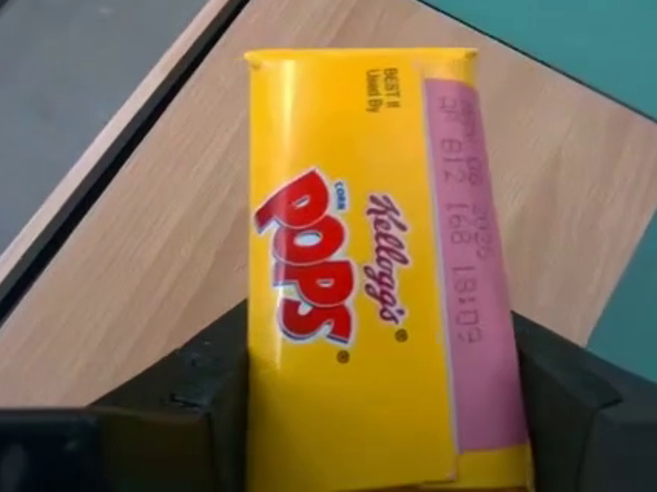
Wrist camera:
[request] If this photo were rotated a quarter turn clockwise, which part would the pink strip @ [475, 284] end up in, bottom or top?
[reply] bottom
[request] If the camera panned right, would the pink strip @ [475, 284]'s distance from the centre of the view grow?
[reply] no
